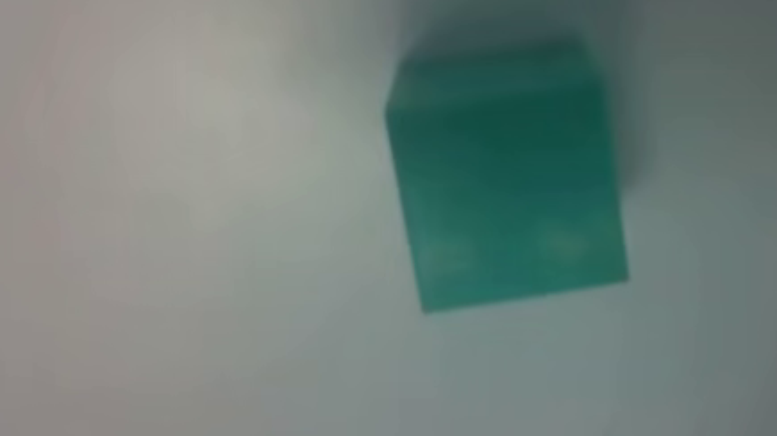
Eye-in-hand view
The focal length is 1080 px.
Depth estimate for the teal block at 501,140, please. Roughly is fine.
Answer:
0.20 meters
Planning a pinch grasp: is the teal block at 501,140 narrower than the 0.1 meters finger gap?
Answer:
yep
